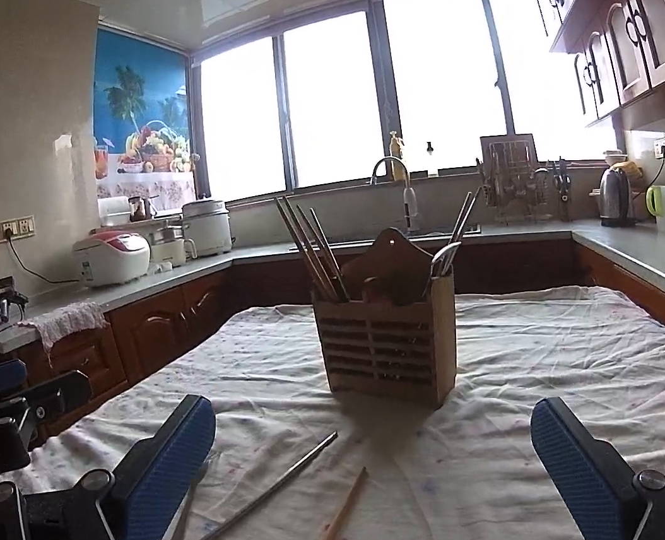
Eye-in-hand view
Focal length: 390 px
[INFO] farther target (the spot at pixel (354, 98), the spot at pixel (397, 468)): the spot at pixel (354, 98)
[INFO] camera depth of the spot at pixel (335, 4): 2.06 metres
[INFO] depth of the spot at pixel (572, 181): 1.57 metres
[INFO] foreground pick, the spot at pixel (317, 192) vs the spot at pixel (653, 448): the spot at pixel (653, 448)
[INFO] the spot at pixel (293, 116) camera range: 2.34 metres
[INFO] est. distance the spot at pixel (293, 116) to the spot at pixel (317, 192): 0.58 metres
